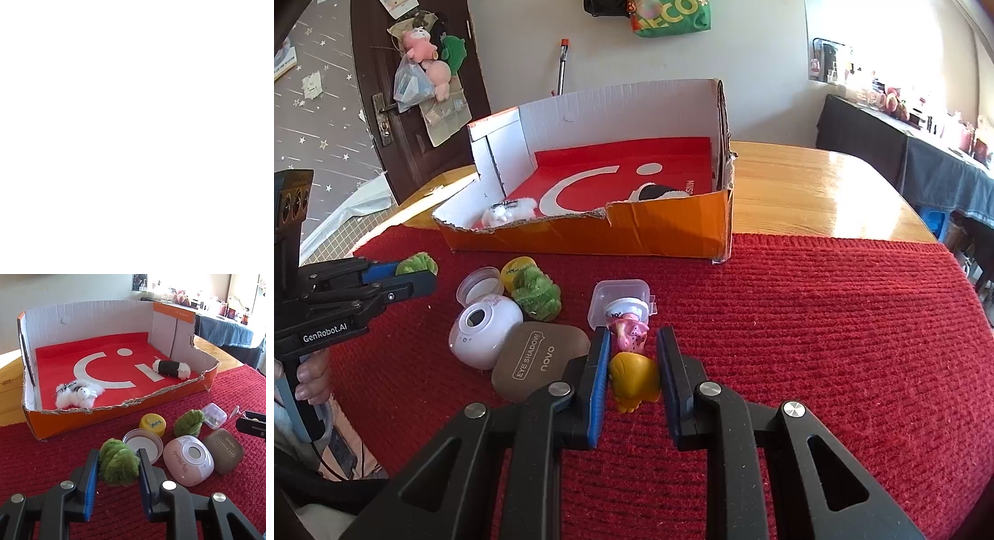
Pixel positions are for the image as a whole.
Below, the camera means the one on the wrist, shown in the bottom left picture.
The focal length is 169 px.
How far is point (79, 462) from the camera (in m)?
0.159
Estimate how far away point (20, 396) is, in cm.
23.4
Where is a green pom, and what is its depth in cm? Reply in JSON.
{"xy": [119, 465], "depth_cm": 10.1}
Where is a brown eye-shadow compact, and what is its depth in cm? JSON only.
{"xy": [224, 451], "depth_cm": 15.0}
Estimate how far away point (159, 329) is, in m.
0.344
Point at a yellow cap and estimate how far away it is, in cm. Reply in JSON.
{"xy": [152, 424], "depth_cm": 18.4}
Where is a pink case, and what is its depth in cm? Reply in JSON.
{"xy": [189, 460], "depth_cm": 13.7}
